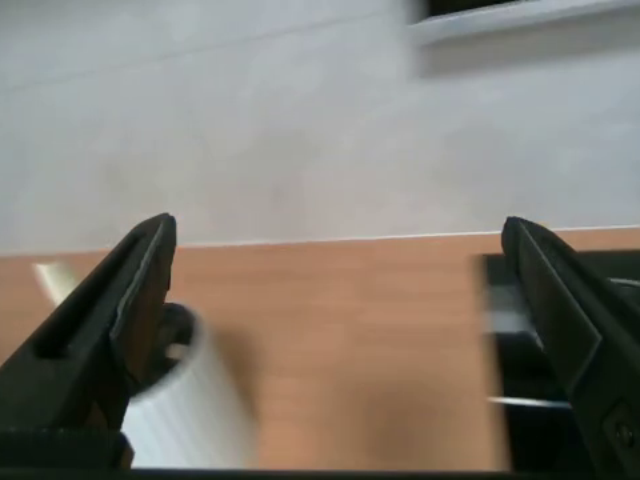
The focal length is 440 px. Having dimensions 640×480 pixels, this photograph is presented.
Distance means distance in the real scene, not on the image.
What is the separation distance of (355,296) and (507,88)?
386mm

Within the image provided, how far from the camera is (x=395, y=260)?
0.743 metres

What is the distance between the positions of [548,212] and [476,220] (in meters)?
0.115

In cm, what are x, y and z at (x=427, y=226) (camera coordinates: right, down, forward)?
(19.3, -2.5, 78.9)

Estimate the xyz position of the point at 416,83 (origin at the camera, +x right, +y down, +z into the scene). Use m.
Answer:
(0.147, -0.239, 0.663)

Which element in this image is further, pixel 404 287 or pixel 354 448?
pixel 404 287

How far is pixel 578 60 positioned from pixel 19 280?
112.9 cm

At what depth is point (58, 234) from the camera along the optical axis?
99.0 centimetres

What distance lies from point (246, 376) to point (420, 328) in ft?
0.819

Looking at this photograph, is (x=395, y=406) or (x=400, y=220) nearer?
(x=395, y=406)

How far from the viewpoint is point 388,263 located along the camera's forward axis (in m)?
0.742

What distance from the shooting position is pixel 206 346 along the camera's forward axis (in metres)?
0.426

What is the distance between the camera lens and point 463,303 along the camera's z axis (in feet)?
2.061

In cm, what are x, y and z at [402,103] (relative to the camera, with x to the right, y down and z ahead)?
(12.8, -21.5, 68.2)

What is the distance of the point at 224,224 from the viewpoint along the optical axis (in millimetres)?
876

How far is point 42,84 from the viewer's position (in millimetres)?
782

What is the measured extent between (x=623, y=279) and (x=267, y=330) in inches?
20.33

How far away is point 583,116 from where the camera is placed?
64.4 cm

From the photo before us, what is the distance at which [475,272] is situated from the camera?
2.217 ft

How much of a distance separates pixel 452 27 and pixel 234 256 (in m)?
0.544

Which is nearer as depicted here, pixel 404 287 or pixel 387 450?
pixel 387 450
